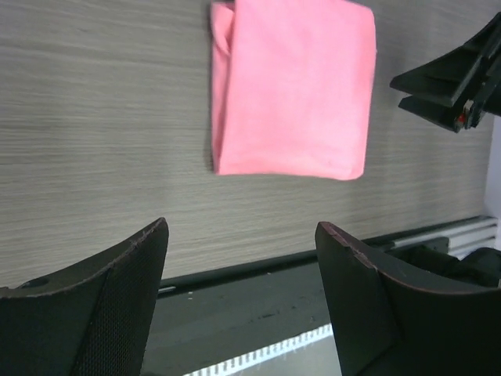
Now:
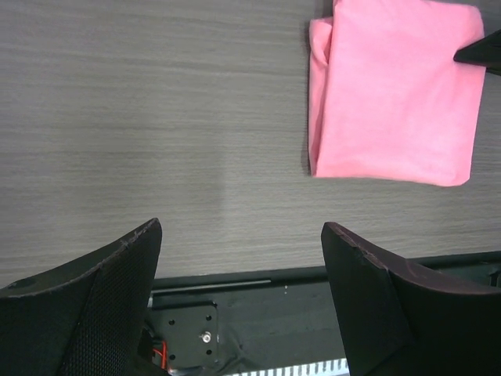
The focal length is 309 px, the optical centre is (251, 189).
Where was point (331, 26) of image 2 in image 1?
[233, 12]
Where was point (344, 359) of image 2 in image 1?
[252, 354]
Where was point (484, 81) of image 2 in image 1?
[376, 80]
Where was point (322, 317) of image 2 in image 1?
[229, 318]
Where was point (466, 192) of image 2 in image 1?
[359, 184]
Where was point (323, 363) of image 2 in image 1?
[232, 361]
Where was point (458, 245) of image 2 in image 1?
[353, 233]
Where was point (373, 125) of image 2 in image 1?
[276, 122]
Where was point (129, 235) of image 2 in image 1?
on the gripper
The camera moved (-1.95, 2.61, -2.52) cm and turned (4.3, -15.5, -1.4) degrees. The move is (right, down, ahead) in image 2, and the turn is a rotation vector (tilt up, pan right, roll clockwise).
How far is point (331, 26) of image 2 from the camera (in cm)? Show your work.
In image 1: (233, 12)
Lens distortion: small
Corrected for the turn = (233, 12) rotated by (-4.3, 15.5, 1.4) degrees = (321, 39)
Parallax in y = 39 - 26 = 13 px
Pixels from centre = 39 - 189 = -150 px
Depth = (focal length * move down - pixels from centre * move ahead) / parallax = (309 * 2.61 - (-150) * (-2.52)) / 13 = (806.49 - 378) / 13 = 428.49 / 13 = 33.0 cm
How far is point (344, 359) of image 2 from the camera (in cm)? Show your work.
In image 1: (252, 354)
Lens distortion: small
Corrected for the turn = (252, 354) rotated by (-4.3, 15.5, 1.4) degrees = (335, 393)
Parallax in y = 393 - 359 = 34 px
Pixels from centre = 393 - 189 = 204 px
Depth = (focal length * move down - pixels from centre * move ahead) / parallax = (309 * 2.61 - 204 * (-2.52)) / 34 = (806.49 - (-514.08)) / 34 = 1320.57 / 34 = 38.8 cm
